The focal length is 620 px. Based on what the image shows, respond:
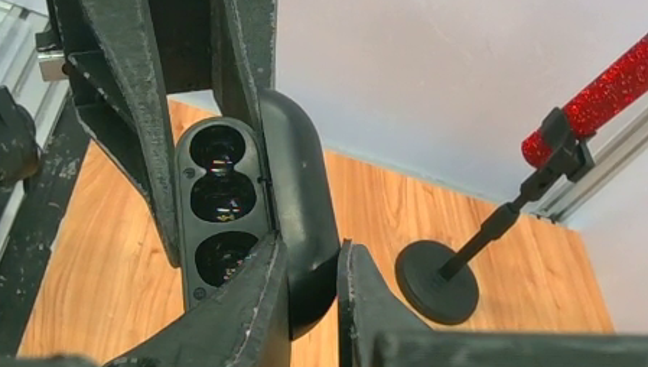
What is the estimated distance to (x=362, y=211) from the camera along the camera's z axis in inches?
29.96

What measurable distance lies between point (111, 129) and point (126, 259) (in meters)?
0.402

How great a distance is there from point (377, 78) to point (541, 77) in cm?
21.6

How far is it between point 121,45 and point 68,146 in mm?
510

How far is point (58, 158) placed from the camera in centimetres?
61.9

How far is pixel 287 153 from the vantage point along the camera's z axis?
5.76 inches

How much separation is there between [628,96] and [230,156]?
0.484 meters

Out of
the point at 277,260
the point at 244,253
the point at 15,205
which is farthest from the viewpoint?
the point at 15,205

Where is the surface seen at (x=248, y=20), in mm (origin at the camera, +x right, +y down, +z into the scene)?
(-21, -46, 177)

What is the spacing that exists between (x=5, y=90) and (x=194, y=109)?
299 mm

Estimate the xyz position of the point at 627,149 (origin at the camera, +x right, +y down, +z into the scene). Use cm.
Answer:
(43.7, -4.9, 87.7)

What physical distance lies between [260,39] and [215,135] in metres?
0.032

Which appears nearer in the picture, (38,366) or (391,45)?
(38,366)

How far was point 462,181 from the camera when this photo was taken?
0.945 metres

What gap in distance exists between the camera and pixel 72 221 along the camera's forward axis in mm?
582

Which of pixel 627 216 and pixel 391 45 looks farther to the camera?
pixel 627 216

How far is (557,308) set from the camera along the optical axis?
2.647ft

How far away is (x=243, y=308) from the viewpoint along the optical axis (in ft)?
0.325

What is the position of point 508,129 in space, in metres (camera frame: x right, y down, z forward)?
(0.262, -0.077, 0.869)

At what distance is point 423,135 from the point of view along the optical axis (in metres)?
0.873

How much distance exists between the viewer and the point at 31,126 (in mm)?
470

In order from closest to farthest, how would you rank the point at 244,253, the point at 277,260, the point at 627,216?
the point at 277,260 < the point at 244,253 < the point at 627,216

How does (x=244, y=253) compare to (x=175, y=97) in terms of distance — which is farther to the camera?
(x=175, y=97)
